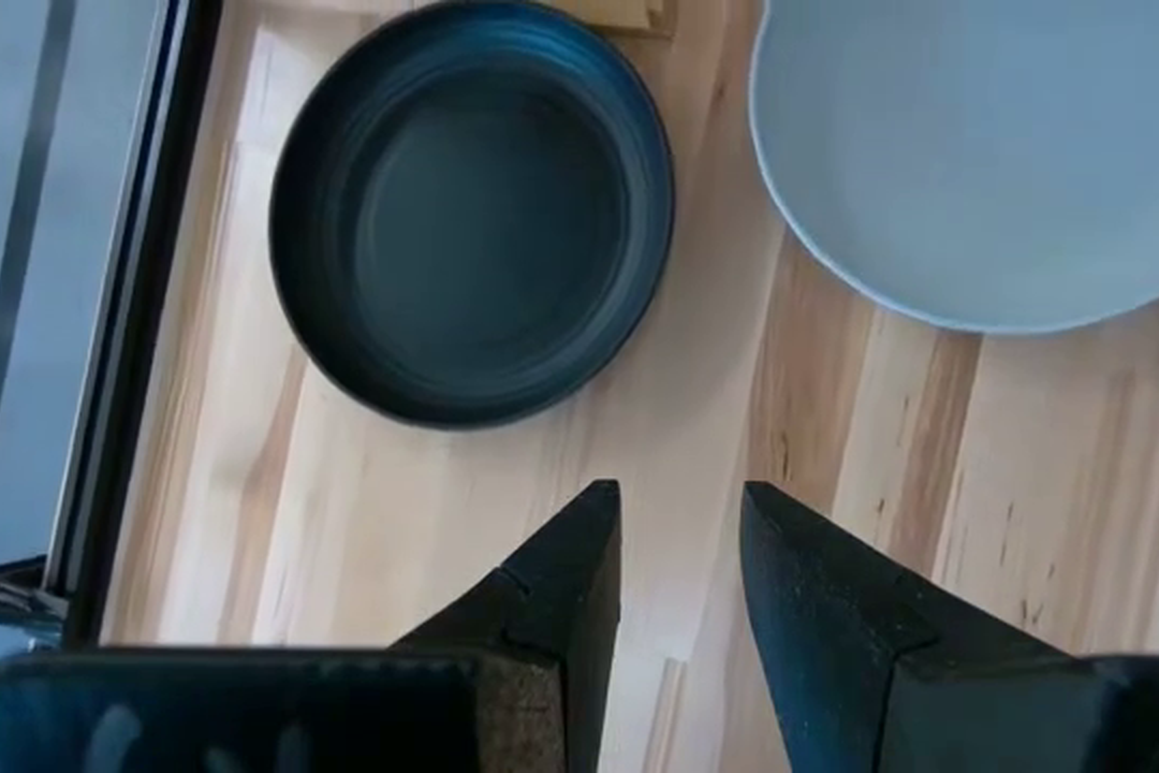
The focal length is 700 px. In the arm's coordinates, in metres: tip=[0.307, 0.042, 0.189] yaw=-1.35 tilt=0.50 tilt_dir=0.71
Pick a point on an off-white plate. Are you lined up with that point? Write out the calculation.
Off-white plate: at (1029, 151)
Spot straight below the gripper: (764, 473)
Error right in the picture ~ 0.109 m
Error up in the picture ~ 0.130 m
Picture right, in the arm's axes = (cos(yaw), sin(yaw)) = (cos(-1.35), sin(-1.35)) = (0.219, -0.976)
Picture up, in the arm's axes = (-sin(yaw), cos(yaw)) = (0.976, 0.219)
Move = error right * picture right + error up * picture up = 0.109 * (0.219, -0.976) + 0.130 * (0.976, 0.219) = (0.151, -0.078) m
New position = tip + move = (0.307, 0.042) + (0.151, -0.078) = (0.458, -0.036) m
Distance to move = sqrt(0.151**2 + (-0.078)**2) = 0.170 m
Lined up (within 0.02 m)? 0.170 >= 0.02, so no
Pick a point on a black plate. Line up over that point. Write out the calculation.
Black plate: at (471, 228)
Spot straight below the gripper: (764, 473)
Error right in the picture ~ -0.134 m
Error up in the picture ~ 0.116 m
Picture right, in the arm's axes = (cos(yaw), sin(yaw)) = (cos(-1.35), sin(-1.35)) = (0.219, -0.976)
Picture up, in the arm's axes = (-sin(yaw), cos(yaw)) = (0.976, 0.219)
Move = error right * picture right + error up * picture up = -0.134 * (0.219, -0.976) + 0.116 * (0.976, 0.219) = (0.084, 0.156) m
New position = tip + move = (0.307, 0.042) + (0.084, 0.156) = (0.391, 0.198) m
Distance to move = sqrt(0.084**2 + 0.156**2) = 0.177 m
Lined up before moving (within 0.02 m)? 0.177 >= 0.02, so no
